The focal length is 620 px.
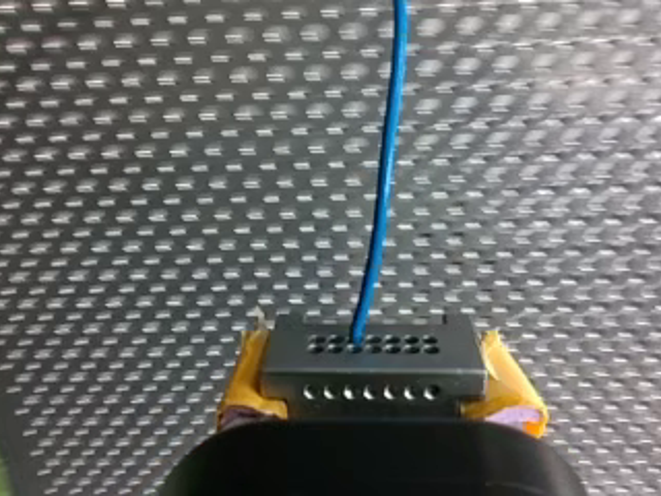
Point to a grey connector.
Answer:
(372, 362)

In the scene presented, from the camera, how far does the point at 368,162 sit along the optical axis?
1.172ft

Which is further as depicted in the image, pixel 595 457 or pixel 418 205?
pixel 595 457

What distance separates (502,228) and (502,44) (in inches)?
4.12

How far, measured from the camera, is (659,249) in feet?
1.189

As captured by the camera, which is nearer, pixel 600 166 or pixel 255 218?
pixel 600 166

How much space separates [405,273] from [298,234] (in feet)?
0.233

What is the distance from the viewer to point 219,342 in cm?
42.2

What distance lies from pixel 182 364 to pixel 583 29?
1.059 ft

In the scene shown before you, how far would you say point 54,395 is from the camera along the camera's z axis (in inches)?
17.95

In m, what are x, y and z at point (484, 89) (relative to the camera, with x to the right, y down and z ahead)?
(0.082, -0.085, 0.332)

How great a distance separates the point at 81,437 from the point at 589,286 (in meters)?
0.377

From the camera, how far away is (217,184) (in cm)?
37.3

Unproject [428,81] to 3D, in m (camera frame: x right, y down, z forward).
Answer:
(0.052, -0.089, 0.333)

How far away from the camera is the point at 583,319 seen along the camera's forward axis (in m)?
0.389

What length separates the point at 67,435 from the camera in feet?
1.549

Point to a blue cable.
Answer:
(385,176)

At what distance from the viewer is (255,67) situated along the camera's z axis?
13.35 inches

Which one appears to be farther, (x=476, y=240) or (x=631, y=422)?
(x=631, y=422)
